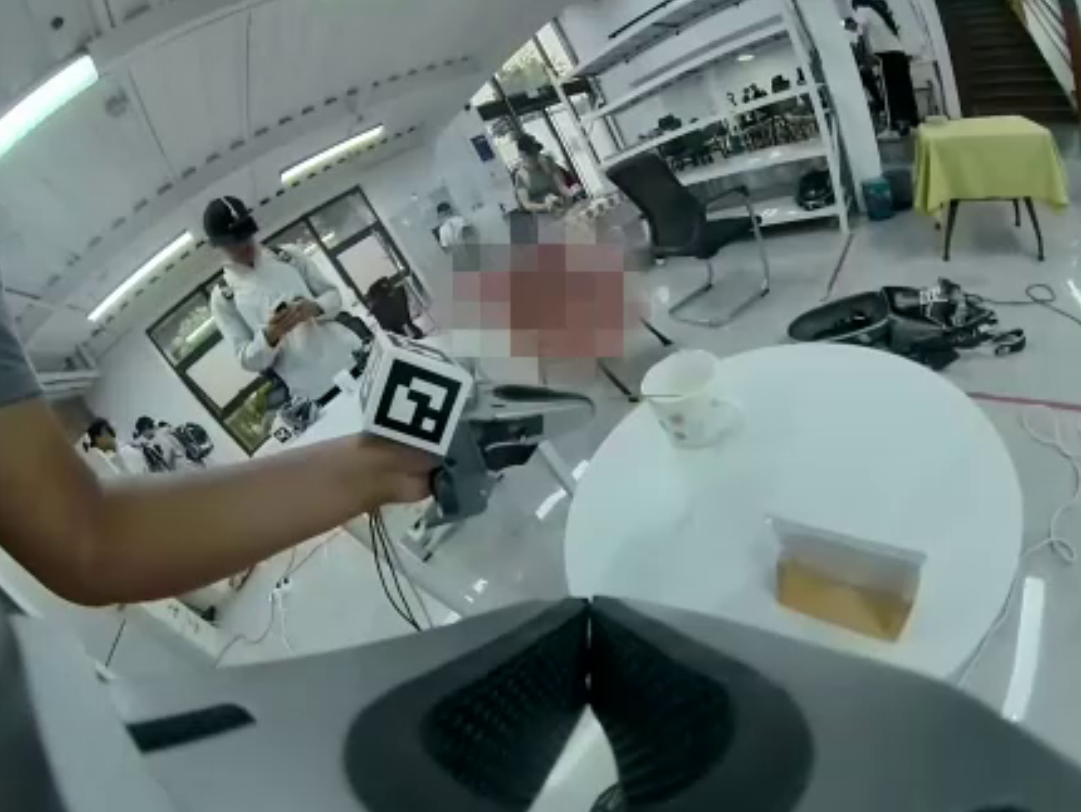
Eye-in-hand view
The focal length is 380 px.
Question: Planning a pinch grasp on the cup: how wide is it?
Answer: 3.0 in

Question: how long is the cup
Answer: 4.7 in

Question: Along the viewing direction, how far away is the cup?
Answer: 18.3 in

